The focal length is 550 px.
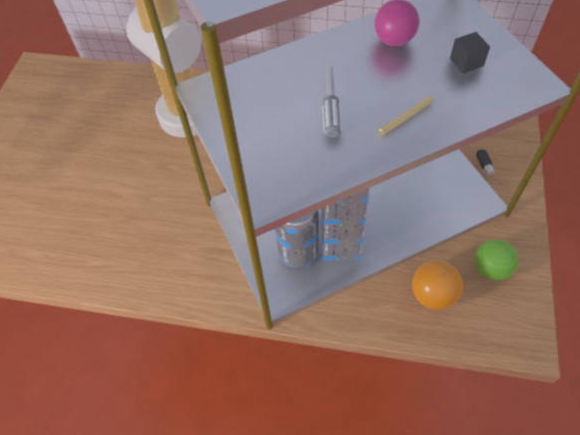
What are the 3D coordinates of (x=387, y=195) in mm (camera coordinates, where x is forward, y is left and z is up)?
(901, -161, 36)

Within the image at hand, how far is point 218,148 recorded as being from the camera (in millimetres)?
634

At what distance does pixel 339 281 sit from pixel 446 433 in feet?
2.54

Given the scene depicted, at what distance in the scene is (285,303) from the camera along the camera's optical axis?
2.648 ft

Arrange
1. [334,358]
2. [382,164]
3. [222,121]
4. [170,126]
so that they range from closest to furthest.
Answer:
[222,121]
[382,164]
[170,126]
[334,358]

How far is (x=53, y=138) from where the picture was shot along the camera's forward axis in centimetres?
101.9

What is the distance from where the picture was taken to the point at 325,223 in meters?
0.75

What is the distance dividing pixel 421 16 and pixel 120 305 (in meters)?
0.60

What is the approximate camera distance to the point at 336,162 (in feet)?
2.02

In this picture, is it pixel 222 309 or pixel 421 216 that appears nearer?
pixel 222 309

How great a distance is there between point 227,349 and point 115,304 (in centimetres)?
71.9

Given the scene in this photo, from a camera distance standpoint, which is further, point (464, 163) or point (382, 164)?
point (464, 163)

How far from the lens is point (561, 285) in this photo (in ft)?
5.15

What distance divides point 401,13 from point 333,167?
21.9 cm

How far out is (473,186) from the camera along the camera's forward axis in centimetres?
90.3

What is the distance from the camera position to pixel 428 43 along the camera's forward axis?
713 mm

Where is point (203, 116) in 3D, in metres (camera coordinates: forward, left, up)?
(0.661, 0.104, 0.122)
